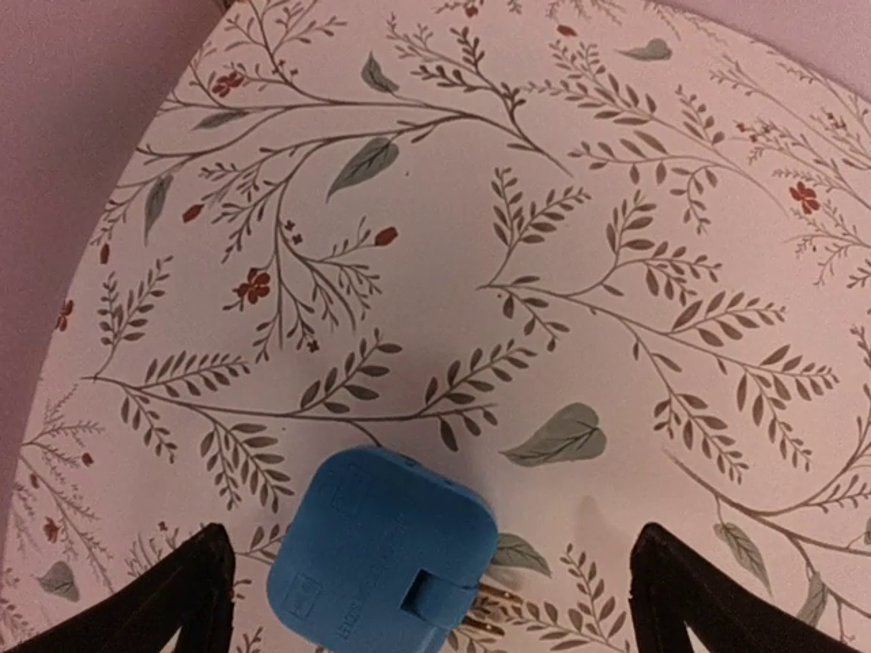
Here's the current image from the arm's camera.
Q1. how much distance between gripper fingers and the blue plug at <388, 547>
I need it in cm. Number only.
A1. 3.1

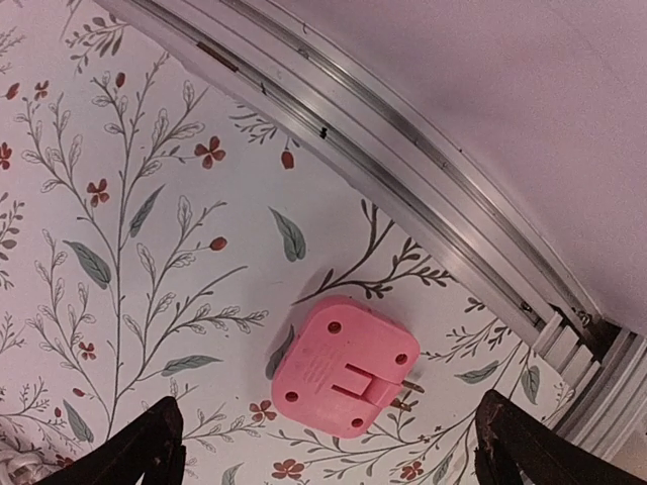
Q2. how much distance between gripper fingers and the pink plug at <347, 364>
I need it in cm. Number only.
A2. 5.7

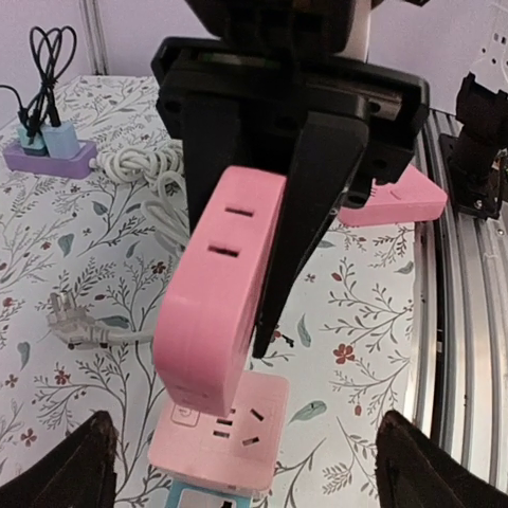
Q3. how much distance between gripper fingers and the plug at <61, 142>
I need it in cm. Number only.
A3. 42.0

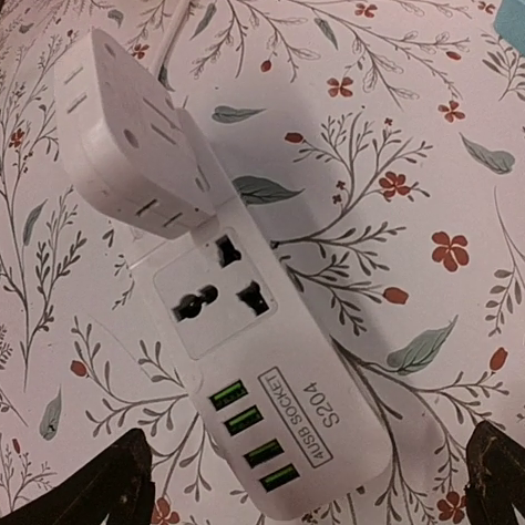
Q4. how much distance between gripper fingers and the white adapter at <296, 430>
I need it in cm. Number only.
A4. 1.4

